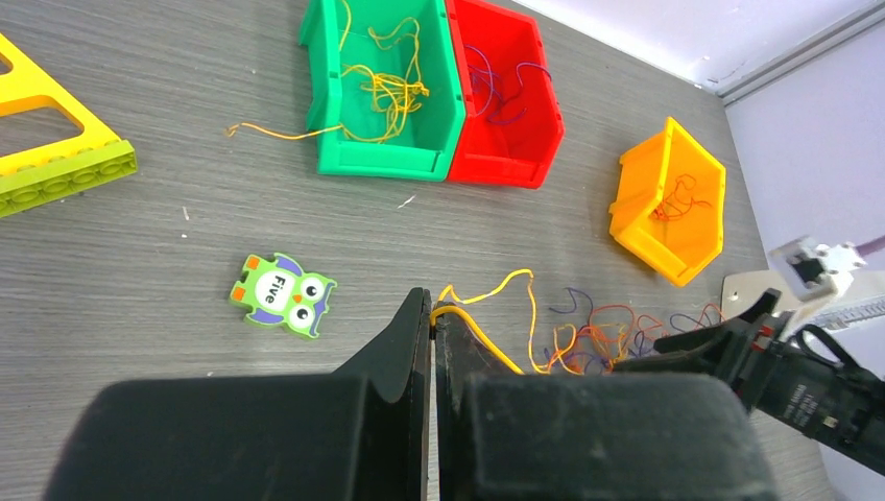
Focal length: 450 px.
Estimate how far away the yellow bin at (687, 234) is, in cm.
57.2
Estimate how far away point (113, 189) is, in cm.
31.4
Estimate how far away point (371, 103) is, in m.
0.438
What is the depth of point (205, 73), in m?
0.370
